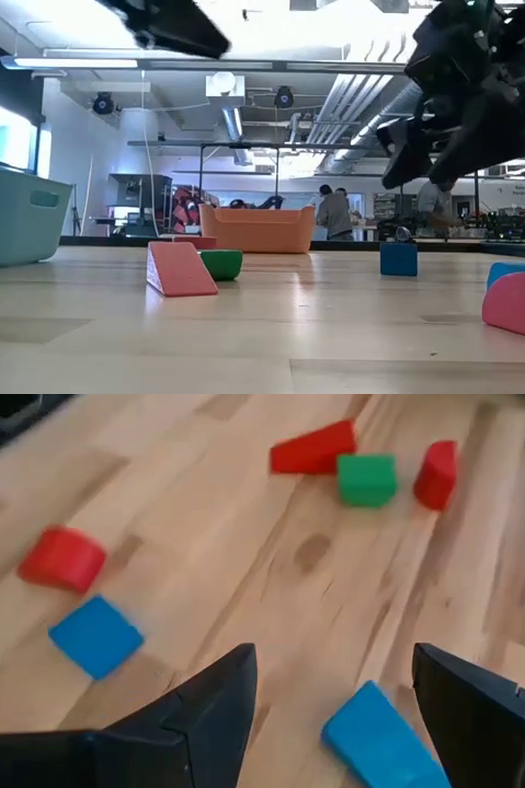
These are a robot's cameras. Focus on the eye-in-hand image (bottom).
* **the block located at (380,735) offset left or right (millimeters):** right: 23
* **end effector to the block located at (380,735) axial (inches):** 1.3
